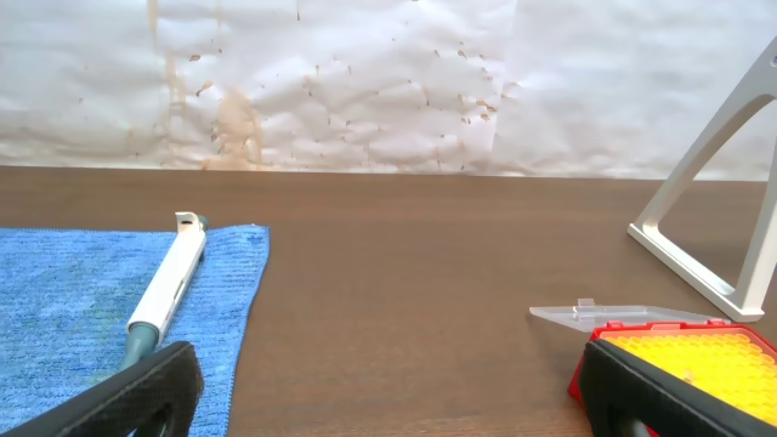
Q1. Relative to the gripper, how far over to the left or right is the cloth at pixel column 74, row 305?
A1. 27.1 cm to the left, approximately.

Q2. How much should the hand move in the plane at right angles to the fingers to point right at the tip box at pixel column 698, row 364?
A2. Slide 20.3 cm to the right and 12.8 cm down.

Q3. Suppose you drive the end effector forward by 40 cm. Would you still come up short of the cloth at pixel column 74, row 305? True or false?
A3. False.

Q4. Which direction and how far sideways to align the fingertips with the pipette at pixel column 168, row 289?
A4. About 18.5 cm to the left, I think.

Q5. Would the hand remain short of the tip box at pixel column 698, row 364 following a 6 cm forward move along its axis? True or false?
A5. True.

